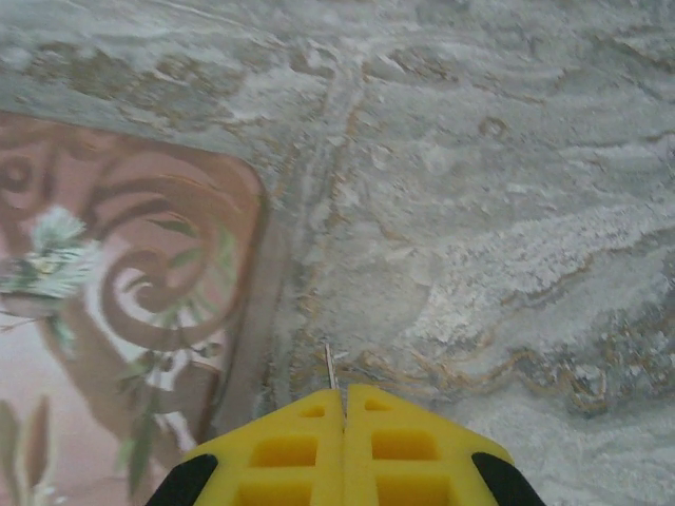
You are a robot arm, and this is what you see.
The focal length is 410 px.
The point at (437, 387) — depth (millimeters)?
Approximately 194 mm.
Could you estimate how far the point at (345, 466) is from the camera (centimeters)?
Somewhere near 6.1 cm.
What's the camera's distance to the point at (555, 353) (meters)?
0.197 m, roughly.
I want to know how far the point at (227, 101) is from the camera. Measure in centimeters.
It's 22.3 cm away.
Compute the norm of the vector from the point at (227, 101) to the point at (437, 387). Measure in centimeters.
About 18.3 cm, straight-line.
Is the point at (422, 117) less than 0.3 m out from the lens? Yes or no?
Yes.
